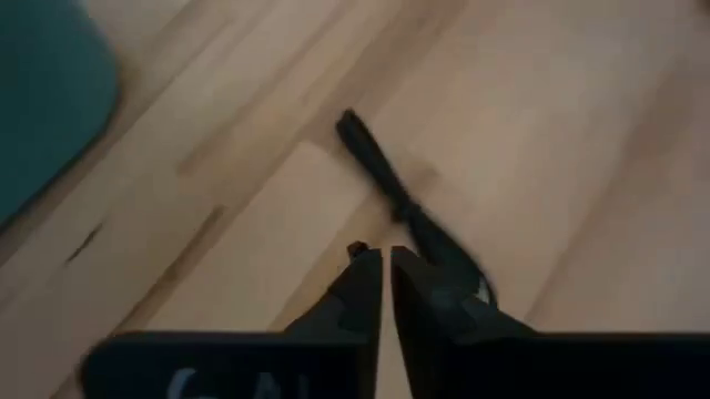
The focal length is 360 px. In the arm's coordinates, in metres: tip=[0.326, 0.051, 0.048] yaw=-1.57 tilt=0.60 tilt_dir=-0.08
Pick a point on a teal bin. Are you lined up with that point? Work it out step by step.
Teal bin: pixel (58, 65)
Going straight down, the gripper lands at: (371, 276)
Gap right in the image ≈ -0.149 m
Gap up in the image ≈ 0.096 m
Image right, in the arm's axes = (cos(yaw), sin(yaw)) = (cos(-1.57), sin(-1.57)) = (0.001, -1.000)
Image up, in the arm's axes = (-sin(yaw), cos(yaw)) = (1.000, 0.001)
Move = gap right * image right + gap up * image up = -0.149 * (0.001, -1.000) + 0.096 * (1.000, 0.001) = (0.096, 0.149) m
Target = tip + move = (0.326, 0.051) + (0.096, 0.149) = (0.422, 0.200) m
Distance to move = sqrt(0.096^2 + 0.149^2) = 0.177 m
Lined up (within 0.02 m)? 0.177 >= 0.02, so no
